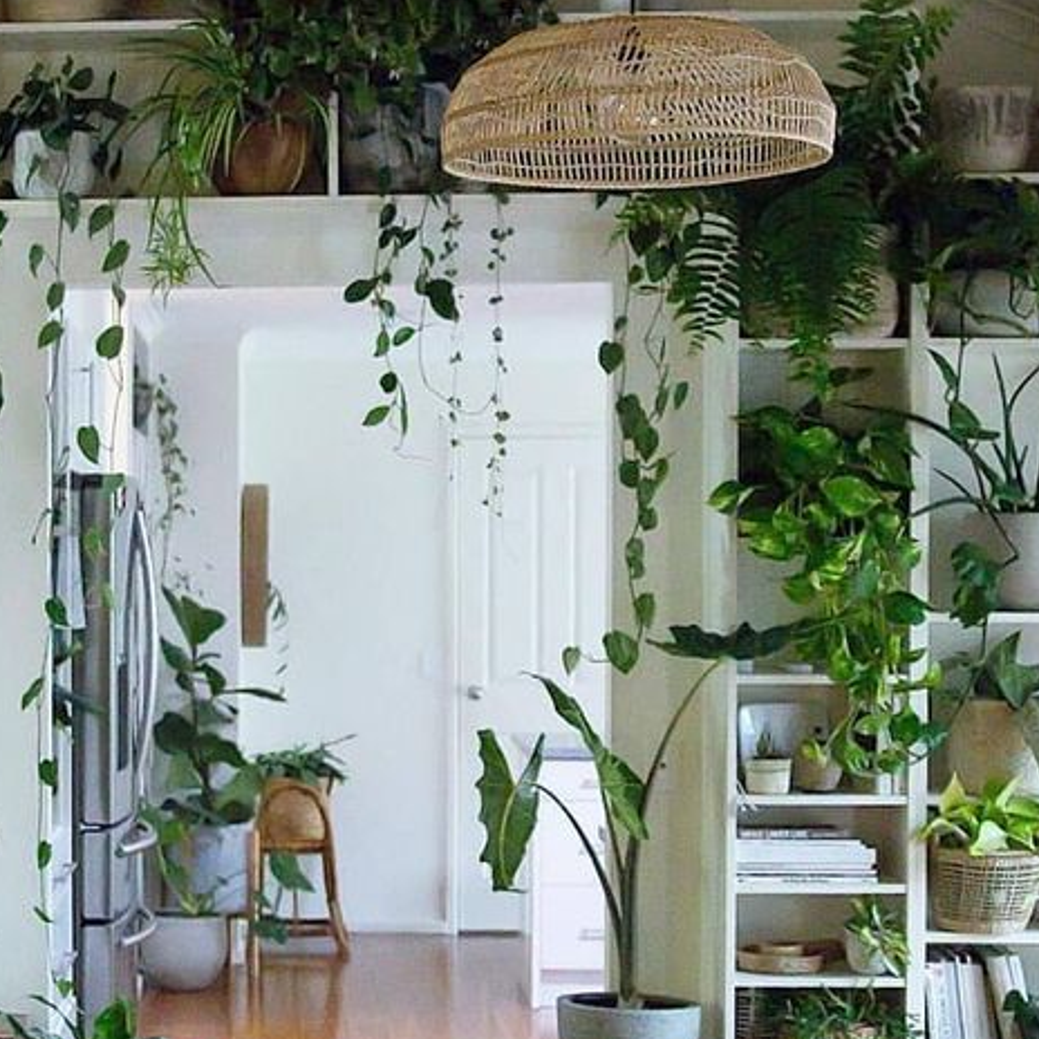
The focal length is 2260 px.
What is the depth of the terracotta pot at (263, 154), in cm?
480.9
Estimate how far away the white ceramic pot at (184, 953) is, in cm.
796.5
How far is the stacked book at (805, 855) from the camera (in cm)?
469.1
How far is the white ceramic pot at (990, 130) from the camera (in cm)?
468.8
